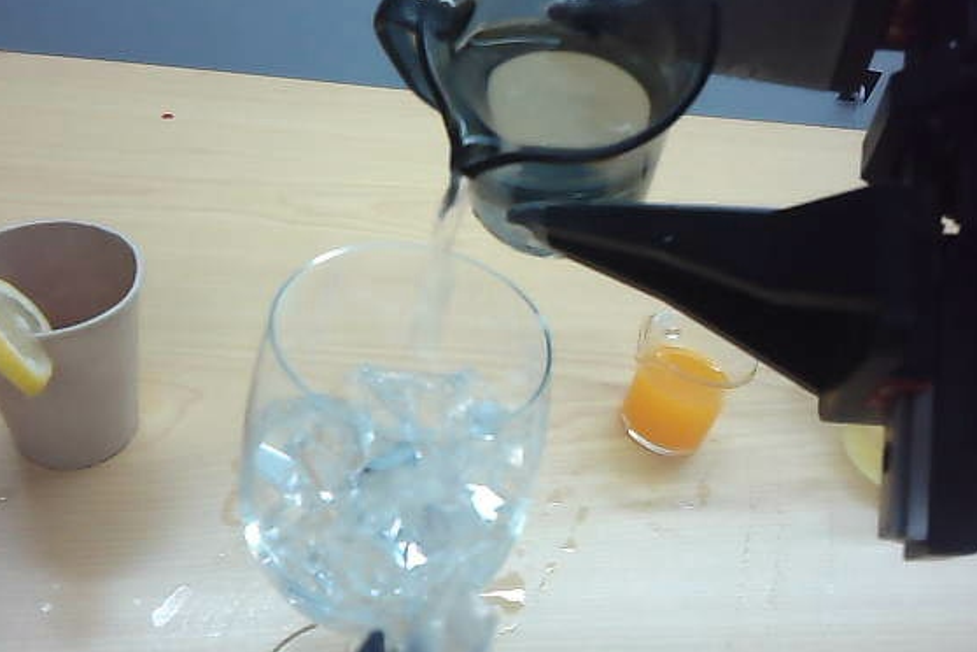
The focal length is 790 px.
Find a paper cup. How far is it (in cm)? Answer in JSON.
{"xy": [79, 269], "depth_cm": 35.8}
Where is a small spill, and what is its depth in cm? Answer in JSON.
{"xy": [161, 616], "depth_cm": 32.4}
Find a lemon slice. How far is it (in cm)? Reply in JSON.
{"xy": [2, 318], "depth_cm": 28.3}
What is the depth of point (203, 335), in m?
0.444
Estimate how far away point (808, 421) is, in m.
0.484
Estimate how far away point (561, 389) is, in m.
0.465
